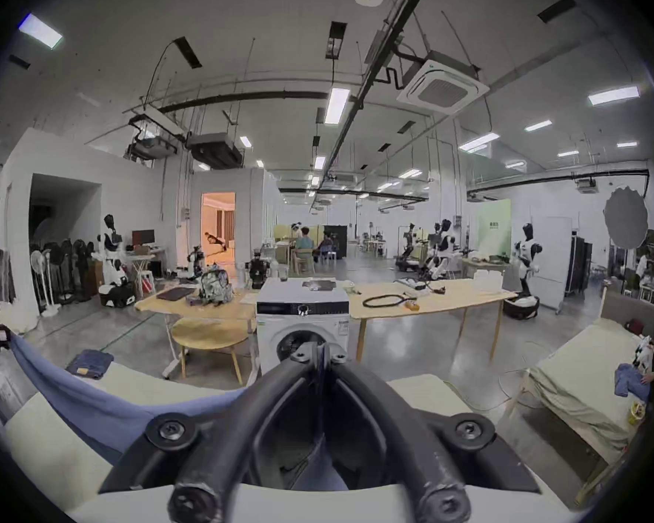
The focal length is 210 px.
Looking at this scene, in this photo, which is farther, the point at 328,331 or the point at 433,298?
the point at 433,298

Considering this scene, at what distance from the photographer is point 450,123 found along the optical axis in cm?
515.1

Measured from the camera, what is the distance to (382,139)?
7.596m

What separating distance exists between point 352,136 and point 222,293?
824.8 centimetres

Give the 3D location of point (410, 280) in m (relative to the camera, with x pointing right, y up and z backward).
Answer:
(0.779, -0.182, -1.872)

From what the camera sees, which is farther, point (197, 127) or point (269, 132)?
point (269, 132)

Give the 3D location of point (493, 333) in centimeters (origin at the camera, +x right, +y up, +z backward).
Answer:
(225.6, -100.4, -218.6)

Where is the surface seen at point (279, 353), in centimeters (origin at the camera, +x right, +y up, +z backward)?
(-30.9, -61.9, -129.9)

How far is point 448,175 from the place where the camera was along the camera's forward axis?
545.4cm

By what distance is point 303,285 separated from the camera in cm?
160.1

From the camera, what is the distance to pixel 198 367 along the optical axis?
5.097 ft

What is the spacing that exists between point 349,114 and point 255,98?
1.826 meters

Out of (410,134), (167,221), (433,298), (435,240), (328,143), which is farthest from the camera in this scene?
(328,143)

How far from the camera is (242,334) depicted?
154.7 centimetres

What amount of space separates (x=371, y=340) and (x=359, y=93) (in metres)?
3.949

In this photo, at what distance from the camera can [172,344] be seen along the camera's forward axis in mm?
1443

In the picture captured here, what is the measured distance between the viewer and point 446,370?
1.674 meters

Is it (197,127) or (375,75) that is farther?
(197,127)

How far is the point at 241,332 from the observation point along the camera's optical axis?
1.582 metres

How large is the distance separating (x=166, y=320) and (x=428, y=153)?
298.75 inches

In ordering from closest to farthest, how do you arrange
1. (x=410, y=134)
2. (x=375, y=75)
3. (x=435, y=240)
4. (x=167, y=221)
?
(x=375, y=75) → (x=435, y=240) → (x=167, y=221) → (x=410, y=134)

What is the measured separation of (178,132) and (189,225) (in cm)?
298.1

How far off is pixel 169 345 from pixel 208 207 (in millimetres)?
4963
